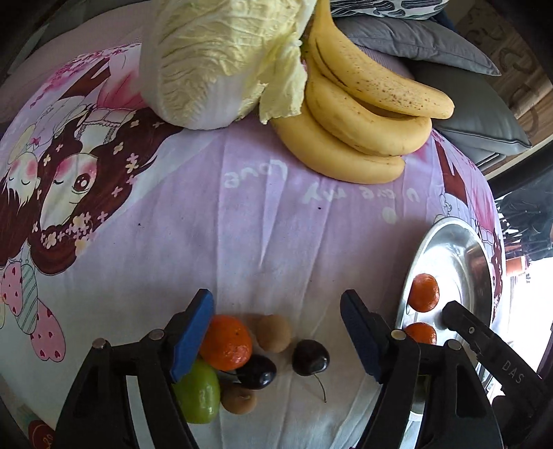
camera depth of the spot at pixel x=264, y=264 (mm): 155
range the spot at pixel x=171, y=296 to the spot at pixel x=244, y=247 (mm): 65
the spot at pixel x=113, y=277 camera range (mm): 125
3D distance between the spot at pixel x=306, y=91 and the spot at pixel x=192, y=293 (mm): 175
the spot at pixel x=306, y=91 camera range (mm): 136
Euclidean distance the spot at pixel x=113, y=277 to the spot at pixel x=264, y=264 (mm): 119
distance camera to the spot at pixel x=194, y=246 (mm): 146
